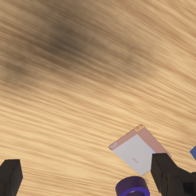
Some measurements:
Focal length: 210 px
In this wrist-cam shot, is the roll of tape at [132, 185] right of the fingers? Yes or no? Yes.
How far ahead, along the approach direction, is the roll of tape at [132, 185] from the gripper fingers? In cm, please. 11.1 cm.
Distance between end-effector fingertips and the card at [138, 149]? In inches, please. 6.0 in.
